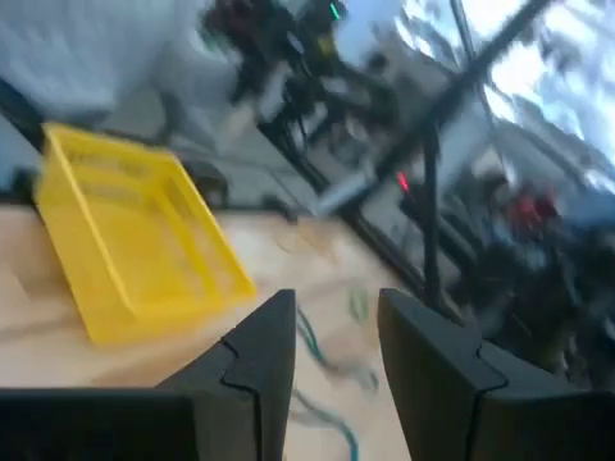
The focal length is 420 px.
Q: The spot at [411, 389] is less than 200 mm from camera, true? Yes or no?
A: Yes
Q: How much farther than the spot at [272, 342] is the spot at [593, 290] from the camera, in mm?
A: Roughly 451 mm.
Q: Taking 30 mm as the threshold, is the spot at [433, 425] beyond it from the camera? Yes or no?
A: Yes
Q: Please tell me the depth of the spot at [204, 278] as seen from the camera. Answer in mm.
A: I'd estimate 326 mm.
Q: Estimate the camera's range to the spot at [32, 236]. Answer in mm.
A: It's about 275 mm away.
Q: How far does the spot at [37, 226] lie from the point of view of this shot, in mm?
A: About 284 mm.
